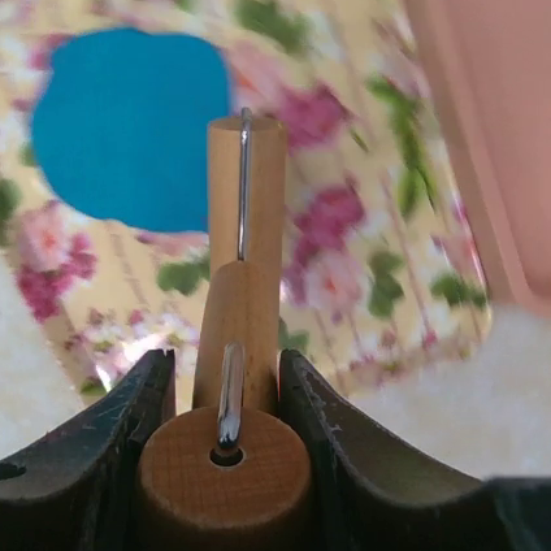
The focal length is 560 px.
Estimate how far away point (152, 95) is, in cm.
26.5
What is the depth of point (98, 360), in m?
0.303
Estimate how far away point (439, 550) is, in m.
0.046
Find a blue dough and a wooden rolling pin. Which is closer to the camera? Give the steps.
Blue dough: at (137, 94), depth ≈ 26.5 cm
Wooden rolling pin: at (224, 464), depth ≈ 9.2 cm
Comparison: 9.2 < 26.5
Closer to the camera: wooden rolling pin
